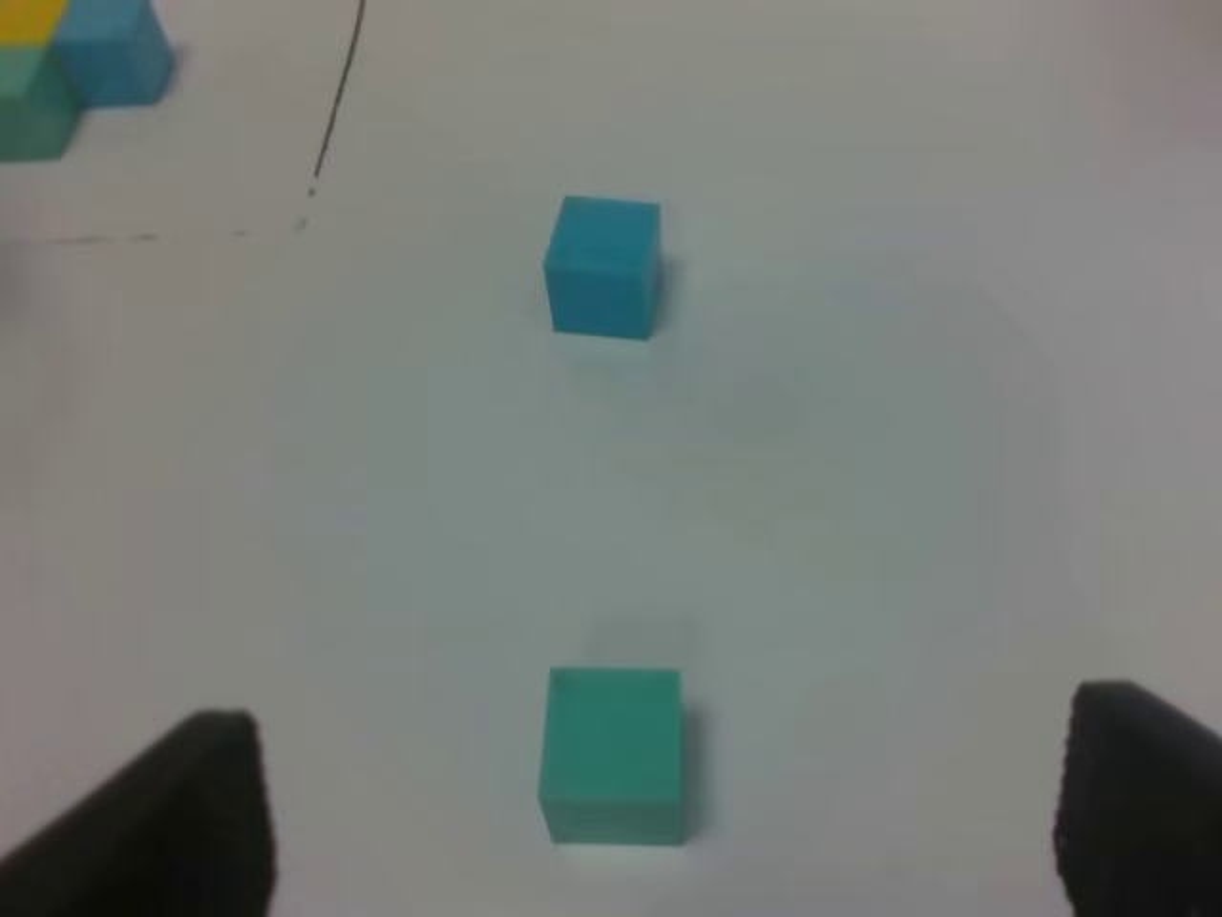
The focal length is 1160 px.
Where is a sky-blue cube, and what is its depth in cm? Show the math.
Position in the image: (606, 264)
Edge pixels: (596, 334), (610, 199)
Apparent size = sqrt((610 - 596)^2 + (334 - 199)^2) = 136 px
Real size ≈ 5.1 cm
Distance = focal length * real size / apparent size = 1160 * 5.1 / 136 = 43.5 cm
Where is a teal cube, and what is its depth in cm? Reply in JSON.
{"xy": [611, 755], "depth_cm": 31.3}
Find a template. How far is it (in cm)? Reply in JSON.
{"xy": [77, 65], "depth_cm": 52.5}
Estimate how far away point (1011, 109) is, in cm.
54.4
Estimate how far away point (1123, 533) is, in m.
0.399
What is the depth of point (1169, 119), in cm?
54.1
